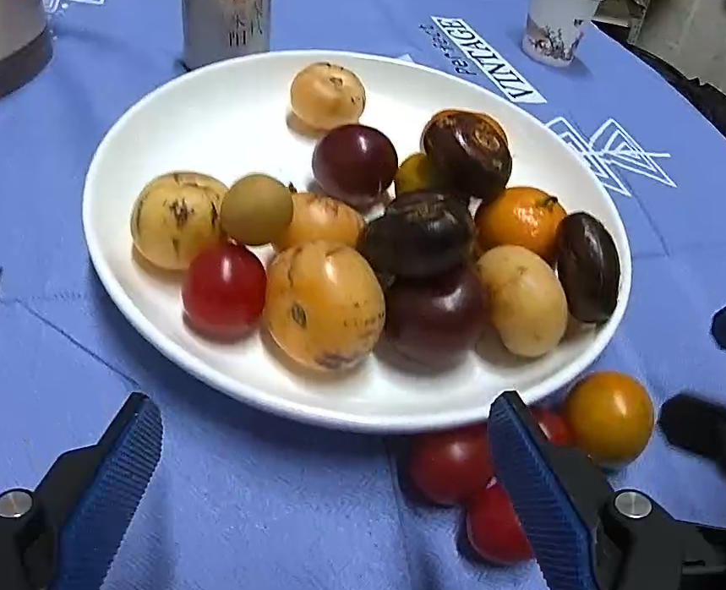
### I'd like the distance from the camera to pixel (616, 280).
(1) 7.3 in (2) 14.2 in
(1) 7.3 in

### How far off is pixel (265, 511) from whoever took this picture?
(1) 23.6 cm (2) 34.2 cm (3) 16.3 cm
(3) 16.3 cm

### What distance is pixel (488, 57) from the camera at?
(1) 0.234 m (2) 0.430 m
(2) 0.430 m

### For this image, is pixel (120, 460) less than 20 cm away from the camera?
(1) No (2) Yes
(2) Yes

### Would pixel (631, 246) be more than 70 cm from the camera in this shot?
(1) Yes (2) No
(2) No

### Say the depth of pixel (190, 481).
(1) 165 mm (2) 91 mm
(1) 165 mm

